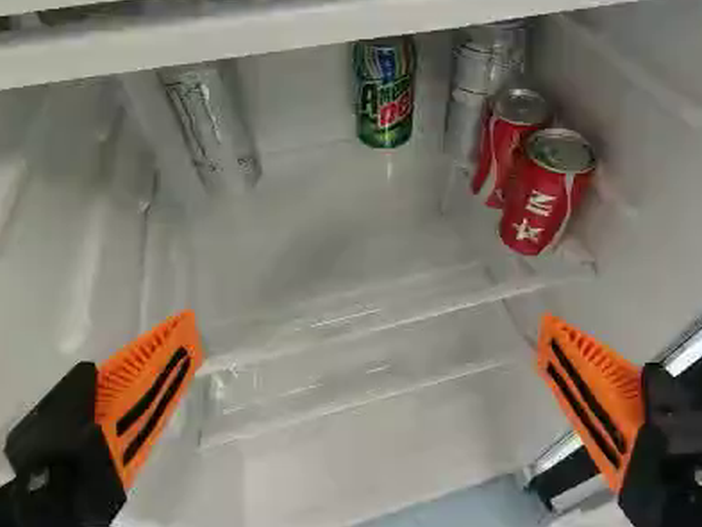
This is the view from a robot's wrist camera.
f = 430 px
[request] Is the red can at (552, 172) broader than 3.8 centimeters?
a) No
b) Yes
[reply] b
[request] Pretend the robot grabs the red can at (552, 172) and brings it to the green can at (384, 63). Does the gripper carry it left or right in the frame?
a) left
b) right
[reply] a
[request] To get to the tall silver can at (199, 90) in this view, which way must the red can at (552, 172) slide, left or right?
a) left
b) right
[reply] a
